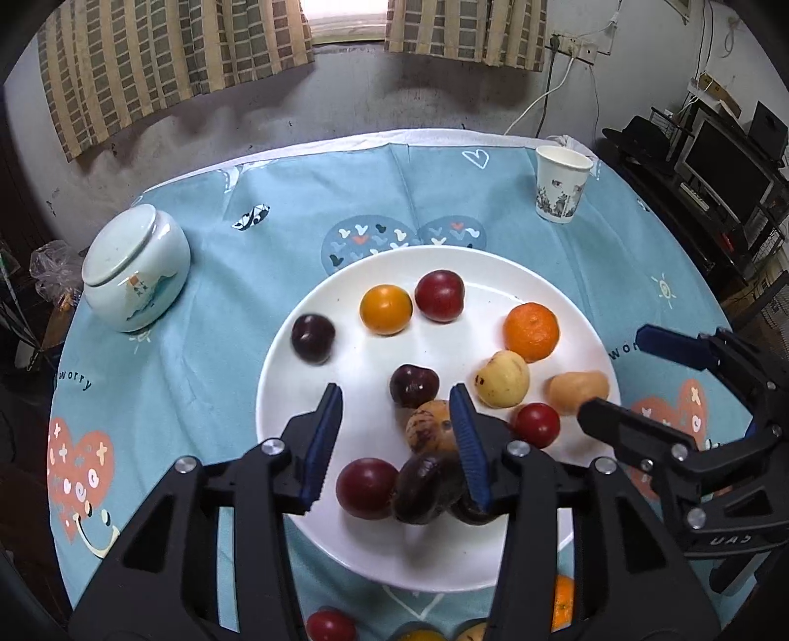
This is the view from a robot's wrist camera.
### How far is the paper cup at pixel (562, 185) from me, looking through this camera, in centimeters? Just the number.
28.1

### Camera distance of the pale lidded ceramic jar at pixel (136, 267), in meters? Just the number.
0.192

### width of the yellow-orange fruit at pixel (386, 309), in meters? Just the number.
0.038

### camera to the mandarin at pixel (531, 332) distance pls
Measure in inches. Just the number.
7.8

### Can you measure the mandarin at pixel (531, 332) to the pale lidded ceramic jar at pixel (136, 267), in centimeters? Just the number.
32.8

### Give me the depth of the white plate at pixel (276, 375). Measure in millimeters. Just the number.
188

